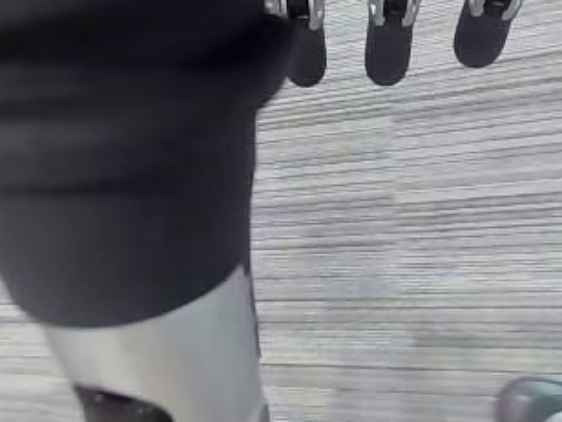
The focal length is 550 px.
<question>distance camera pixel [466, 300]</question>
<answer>roughly 523 mm</answer>
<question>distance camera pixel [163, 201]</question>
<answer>roughly 53 mm</answer>
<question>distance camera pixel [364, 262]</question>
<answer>roughly 568 mm</answer>
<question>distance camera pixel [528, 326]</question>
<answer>roughly 498 mm</answer>
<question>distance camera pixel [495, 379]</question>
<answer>roughly 498 mm</answer>
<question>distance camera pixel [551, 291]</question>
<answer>roughly 497 mm</answer>
